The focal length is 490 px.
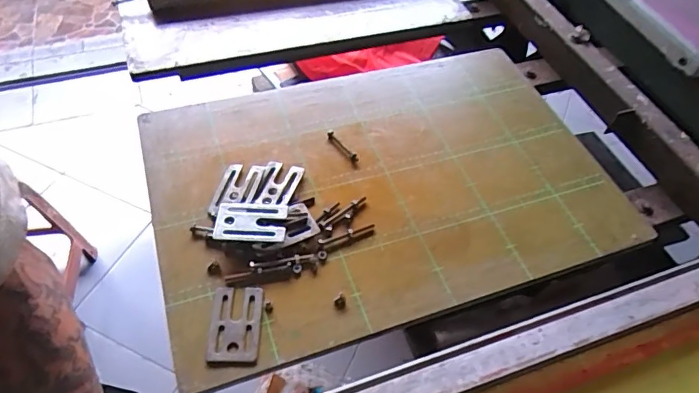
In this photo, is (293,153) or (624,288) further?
(293,153)

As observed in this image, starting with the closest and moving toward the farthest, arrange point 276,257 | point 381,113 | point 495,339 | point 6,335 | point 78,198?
point 6,335 < point 495,339 < point 276,257 < point 381,113 < point 78,198

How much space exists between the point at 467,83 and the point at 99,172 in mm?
1370

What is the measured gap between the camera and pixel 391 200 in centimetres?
63.4

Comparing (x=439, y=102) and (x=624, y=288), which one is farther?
(x=439, y=102)

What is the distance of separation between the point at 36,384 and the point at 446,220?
0.447 m

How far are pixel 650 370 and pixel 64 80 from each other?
203.7 centimetres

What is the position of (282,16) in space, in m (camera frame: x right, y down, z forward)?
(-0.120, -0.321, 0.872)

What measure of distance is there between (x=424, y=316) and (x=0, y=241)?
1.292 ft

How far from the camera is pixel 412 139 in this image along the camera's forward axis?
69.6 cm

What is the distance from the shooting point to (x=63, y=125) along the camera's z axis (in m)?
1.699

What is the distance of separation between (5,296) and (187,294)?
0.691 feet

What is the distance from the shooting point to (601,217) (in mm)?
639

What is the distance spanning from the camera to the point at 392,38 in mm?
843

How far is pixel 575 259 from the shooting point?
1.962 ft

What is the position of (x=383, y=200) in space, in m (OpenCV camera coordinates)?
(0.044, 0.005, 0.631)

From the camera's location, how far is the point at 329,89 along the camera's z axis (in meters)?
0.749

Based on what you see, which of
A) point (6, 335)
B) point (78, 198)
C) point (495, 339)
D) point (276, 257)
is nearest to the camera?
point (6, 335)

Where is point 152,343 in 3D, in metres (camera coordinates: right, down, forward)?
(-0.550, 0.412, 1.396)

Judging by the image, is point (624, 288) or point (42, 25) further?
point (42, 25)

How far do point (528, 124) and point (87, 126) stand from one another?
1.531m

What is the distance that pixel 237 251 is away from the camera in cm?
56.5

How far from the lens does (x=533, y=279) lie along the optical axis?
1.926 ft
